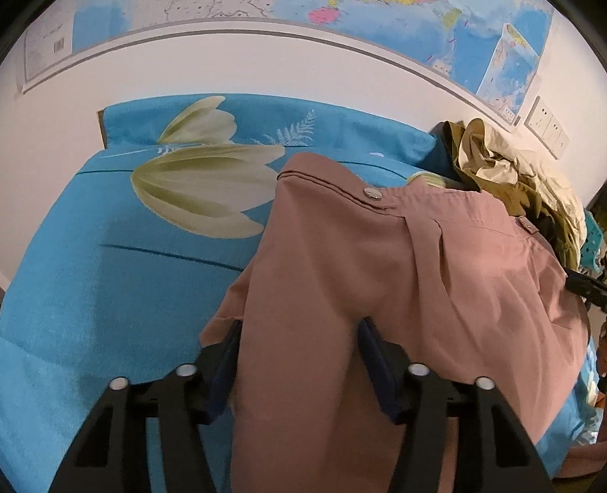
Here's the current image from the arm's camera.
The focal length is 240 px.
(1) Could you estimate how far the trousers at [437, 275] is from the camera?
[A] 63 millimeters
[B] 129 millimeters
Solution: B
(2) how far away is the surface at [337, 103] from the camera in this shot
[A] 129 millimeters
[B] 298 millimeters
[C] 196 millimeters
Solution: B
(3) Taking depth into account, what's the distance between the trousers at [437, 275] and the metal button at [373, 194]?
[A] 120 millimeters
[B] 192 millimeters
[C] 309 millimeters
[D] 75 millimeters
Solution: D
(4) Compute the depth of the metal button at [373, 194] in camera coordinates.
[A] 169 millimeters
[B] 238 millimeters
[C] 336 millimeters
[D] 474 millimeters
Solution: A
